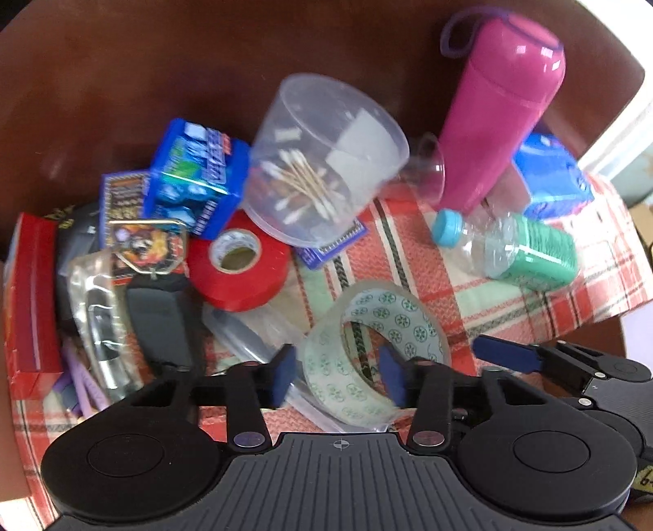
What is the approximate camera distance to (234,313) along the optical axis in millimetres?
202

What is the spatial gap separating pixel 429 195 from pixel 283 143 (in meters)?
0.154

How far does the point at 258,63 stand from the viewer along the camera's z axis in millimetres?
155

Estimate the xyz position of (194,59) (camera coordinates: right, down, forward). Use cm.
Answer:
(-8.9, -13.2, 13.6)

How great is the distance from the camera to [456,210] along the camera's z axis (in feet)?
0.851

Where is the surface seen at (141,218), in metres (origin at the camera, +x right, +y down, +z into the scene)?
(-0.136, -0.039, 0.175)

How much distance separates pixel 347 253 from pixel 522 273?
0.152 metres

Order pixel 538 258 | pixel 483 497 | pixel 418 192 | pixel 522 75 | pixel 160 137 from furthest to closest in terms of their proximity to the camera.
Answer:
pixel 418 192 → pixel 538 258 → pixel 160 137 → pixel 522 75 → pixel 483 497

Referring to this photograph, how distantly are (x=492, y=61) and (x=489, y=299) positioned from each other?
0.202m

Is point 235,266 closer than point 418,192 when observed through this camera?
Yes

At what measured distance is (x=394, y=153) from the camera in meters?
0.168

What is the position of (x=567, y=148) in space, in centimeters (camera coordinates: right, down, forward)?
(32.8, -18.2, 31.6)

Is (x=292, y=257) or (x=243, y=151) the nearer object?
(x=243, y=151)

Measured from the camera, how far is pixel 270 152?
0.160 m

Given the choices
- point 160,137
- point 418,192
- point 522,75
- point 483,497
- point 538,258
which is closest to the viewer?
point 483,497

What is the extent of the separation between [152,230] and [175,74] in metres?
0.106

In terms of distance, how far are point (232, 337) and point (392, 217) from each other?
0.169 metres

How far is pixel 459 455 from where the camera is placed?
0.177 feet

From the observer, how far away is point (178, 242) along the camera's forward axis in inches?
7.27

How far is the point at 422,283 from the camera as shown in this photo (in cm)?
25.3

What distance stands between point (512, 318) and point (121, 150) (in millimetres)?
368

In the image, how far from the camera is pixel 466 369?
0.774 ft

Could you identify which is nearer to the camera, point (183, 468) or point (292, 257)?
point (183, 468)
